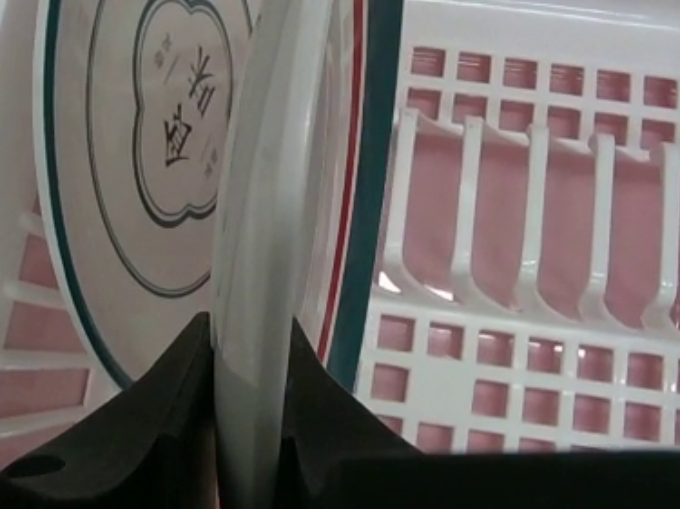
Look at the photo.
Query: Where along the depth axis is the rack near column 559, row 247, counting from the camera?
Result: 11.7 in.
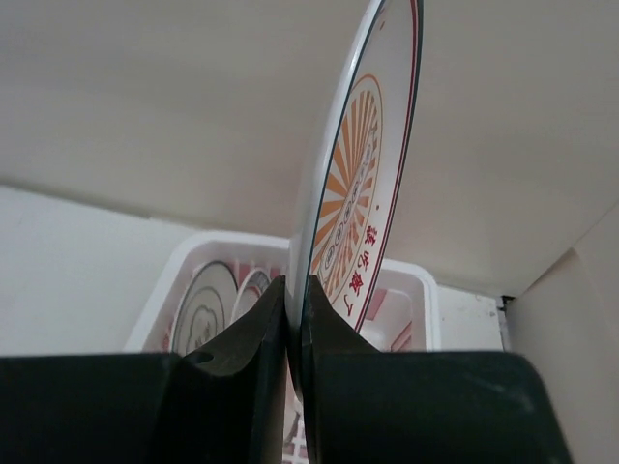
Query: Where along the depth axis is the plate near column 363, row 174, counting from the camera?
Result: 7.5 in.
